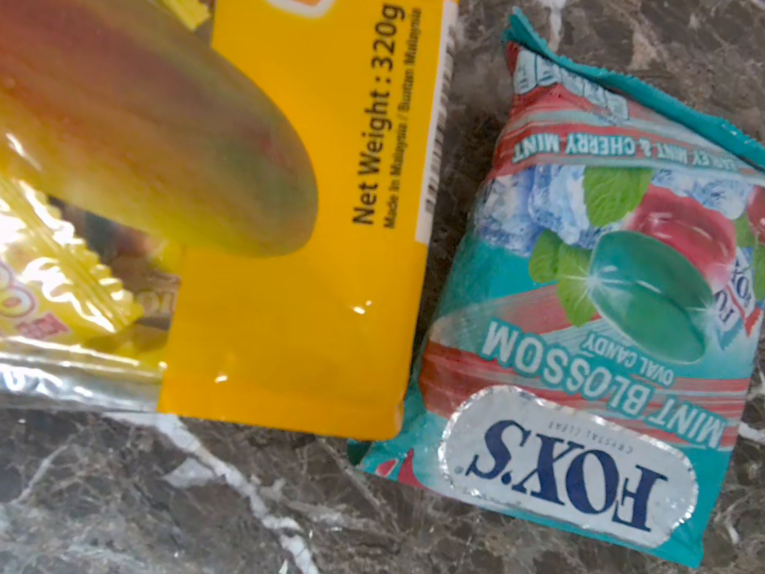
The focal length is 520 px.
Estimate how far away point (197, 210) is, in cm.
10.0
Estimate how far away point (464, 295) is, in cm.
15.0
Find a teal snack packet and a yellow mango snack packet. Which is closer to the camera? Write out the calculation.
Teal snack packet: pixel (590, 349), depth ≈ 15.5 cm
Yellow mango snack packet: pixel (65, 169), depth ≈ 9.0 cm
Comparison: 9.0 < 15.5
Answer: yellow mango snack packet
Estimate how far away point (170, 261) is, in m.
0.099
